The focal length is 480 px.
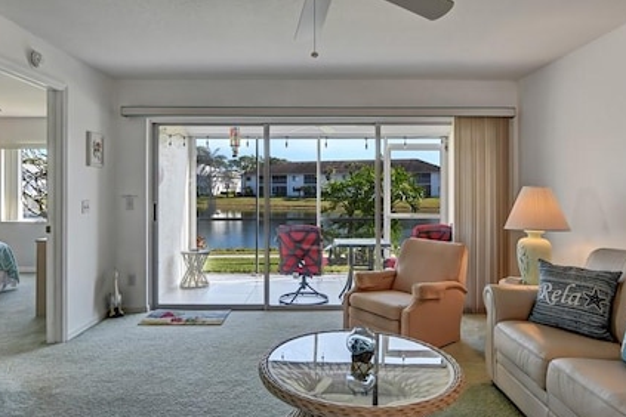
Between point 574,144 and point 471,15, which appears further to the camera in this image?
point 574,144

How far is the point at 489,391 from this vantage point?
10.3ft

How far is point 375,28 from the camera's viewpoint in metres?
3.28

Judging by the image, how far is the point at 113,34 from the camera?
135 inches

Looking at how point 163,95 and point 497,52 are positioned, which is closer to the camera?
point 497,52

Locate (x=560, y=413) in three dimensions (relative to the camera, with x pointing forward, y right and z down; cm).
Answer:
(234, 117, 96)

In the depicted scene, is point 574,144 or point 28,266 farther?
point 28,266

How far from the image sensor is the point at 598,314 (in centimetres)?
270

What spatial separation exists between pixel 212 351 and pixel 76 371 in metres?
0.96

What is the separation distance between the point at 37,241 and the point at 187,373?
2611 millimetres

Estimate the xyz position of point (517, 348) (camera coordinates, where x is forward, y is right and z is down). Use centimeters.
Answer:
(276, 115, 78)

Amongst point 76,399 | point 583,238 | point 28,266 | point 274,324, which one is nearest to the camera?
point 76,399

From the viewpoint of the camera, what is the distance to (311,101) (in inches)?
192

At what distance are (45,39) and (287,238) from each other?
287 centimetres

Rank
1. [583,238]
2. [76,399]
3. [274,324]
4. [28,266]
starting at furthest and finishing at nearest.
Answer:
[28,266], [274,324], [583,238], [76,399]

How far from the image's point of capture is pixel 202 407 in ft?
9.49

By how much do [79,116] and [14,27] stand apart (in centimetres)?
105

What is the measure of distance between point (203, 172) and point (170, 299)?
4.72ft

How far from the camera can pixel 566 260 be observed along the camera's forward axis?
4049 millimetres

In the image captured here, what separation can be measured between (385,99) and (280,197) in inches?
61.0

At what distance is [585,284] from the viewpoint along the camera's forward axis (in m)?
2.82

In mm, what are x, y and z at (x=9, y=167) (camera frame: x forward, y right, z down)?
(7198, -4555, -625)

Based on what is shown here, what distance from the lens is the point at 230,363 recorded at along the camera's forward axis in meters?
3.62
